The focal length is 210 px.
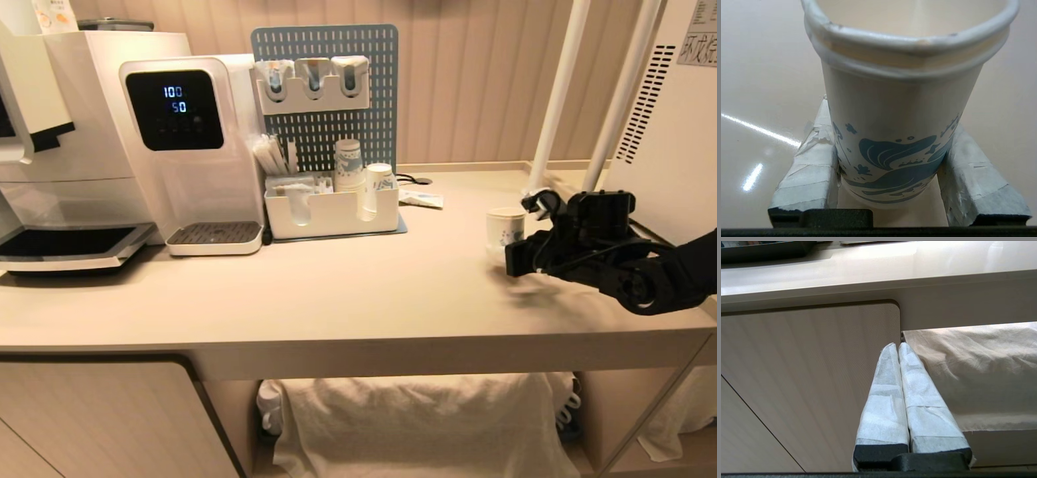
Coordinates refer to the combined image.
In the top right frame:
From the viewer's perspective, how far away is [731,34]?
0.673 ft

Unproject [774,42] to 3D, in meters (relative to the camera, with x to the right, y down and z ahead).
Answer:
(-0.101, -0.074, 0.202)

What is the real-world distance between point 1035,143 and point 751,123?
0.212 m

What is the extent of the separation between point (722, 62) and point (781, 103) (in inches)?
3.05

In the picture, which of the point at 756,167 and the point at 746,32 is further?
the point at 746,32

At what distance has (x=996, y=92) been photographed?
0.183 m

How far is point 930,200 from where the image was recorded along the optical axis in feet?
0.454

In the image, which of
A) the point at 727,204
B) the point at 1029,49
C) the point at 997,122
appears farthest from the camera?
the point at 1029,49

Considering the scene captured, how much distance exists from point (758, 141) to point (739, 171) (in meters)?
0.024

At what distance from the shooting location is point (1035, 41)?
0.214 metres

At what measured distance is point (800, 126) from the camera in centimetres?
15.9

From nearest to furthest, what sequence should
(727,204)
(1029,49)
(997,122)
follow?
(727,204), (997,122), (1029,49)

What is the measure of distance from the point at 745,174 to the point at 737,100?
0.064 meters

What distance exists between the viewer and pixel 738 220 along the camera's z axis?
0.414 ft

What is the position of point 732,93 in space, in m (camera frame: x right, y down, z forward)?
(-0.121, -0.020, 0.170)

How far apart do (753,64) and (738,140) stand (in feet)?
0.244

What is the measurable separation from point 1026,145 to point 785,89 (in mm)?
190

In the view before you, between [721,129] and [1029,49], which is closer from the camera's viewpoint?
[721,129]

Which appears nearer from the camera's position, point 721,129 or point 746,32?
point 721,129

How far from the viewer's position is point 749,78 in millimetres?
179

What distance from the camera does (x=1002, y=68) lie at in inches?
7.70

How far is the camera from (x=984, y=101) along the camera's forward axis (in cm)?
17.7

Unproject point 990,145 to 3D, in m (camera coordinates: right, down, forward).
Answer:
(0.080, 0.020, 0.159)
